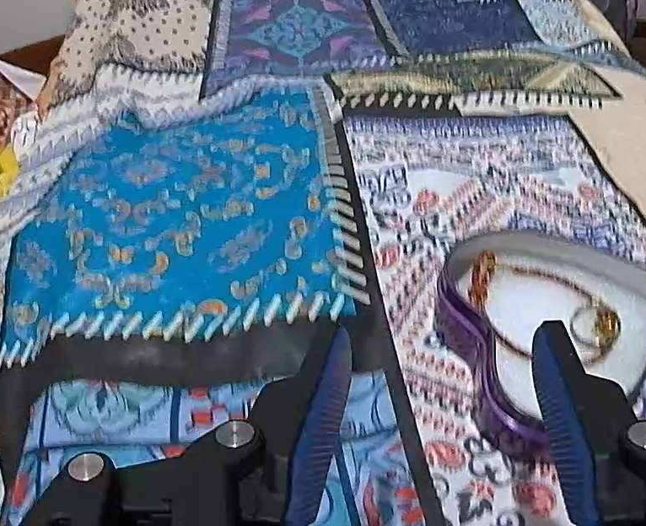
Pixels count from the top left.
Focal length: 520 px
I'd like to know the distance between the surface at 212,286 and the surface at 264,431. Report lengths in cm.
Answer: 17.8 cm
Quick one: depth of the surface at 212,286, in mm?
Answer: 257 mm
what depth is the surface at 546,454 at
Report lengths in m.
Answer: 0.172 m
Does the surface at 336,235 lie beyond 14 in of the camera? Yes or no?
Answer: No
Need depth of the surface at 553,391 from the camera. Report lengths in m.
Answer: 0.095 m
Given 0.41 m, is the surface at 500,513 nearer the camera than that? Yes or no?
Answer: Yes
